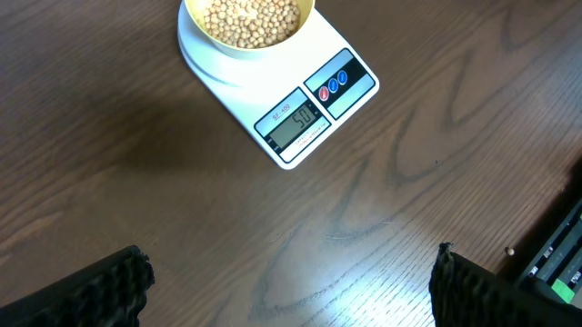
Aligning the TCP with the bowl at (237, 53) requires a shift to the left.
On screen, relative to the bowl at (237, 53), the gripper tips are lower.
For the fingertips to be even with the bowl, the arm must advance 21.8 centimetres.
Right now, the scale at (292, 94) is 25.1 centimetres from the gripper tips.
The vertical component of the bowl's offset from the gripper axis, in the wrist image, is 4.4 centimetres up.
